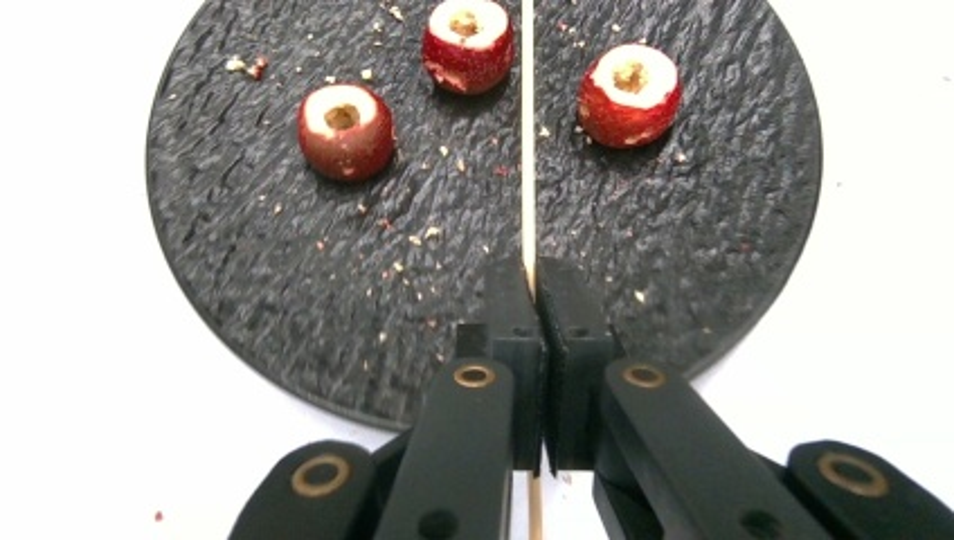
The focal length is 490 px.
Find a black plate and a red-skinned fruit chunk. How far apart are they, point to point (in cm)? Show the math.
Black plate: pixel (329, 271), depth ≈ 14.3 cm
Red-skinned fruit chunk: pixel (631, 86), depth ≈ 14.9 cm
Offset in the image plane ≈ 10.7 cm
Depth offset = 14.9 - 14.3 = 0.6 cm
Total distance = sqrt(offset in the image plane^2 + depth offset^2) = sqrt(10.7^2 + 0.6^2) = 10.7 cm
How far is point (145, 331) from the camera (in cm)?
15.2
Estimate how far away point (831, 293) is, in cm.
15.2
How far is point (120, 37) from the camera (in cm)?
19.5
